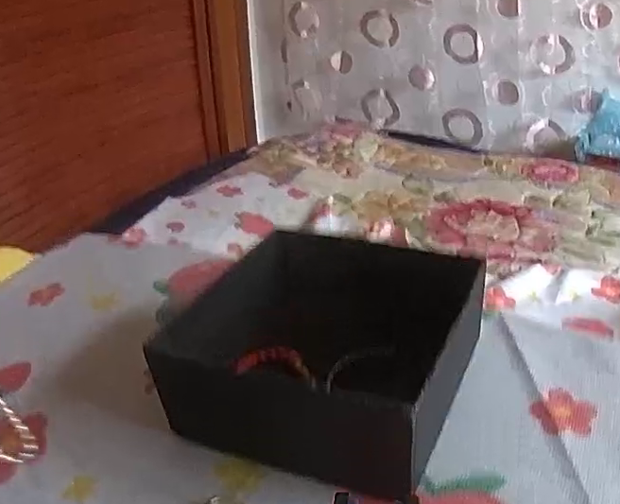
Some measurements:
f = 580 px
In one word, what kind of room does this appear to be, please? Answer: Bedroom
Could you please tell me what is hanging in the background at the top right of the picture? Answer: A pale curtain with circle patterns
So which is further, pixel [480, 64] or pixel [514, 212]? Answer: Pixel [480, 64].
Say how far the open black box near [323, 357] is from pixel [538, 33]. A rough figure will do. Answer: About 189 cm.
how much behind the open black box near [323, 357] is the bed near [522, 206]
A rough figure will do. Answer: About 86 cm.
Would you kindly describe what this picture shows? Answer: An open black box with curved, band-like items inside sits on a white floral cloth, with a flowery bedspread, a wooden panel and a patterned curtain behind it.
